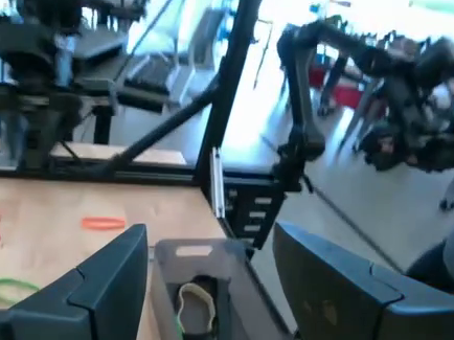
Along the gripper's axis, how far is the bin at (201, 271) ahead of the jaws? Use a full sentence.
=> For the fingertips to be even with the bin at (201, 271), the arm must advance 338 mm.
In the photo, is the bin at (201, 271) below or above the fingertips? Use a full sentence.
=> The bin at (201, 271) appears below the fingertips in the photo.
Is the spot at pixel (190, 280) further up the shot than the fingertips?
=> No.
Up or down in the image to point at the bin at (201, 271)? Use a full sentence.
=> Aiming the end effector at the bin at (201, 271) requires, in the camera image, a move down.
